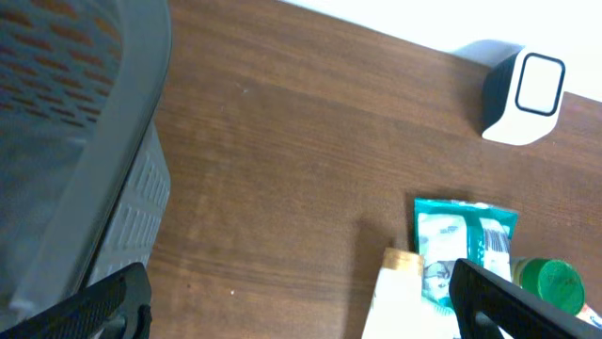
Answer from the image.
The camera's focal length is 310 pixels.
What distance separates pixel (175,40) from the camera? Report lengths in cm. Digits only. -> 43.1
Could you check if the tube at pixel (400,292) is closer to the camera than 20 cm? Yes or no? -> no
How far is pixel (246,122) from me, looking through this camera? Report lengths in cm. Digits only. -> 42.2
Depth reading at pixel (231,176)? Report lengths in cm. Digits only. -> 40.0
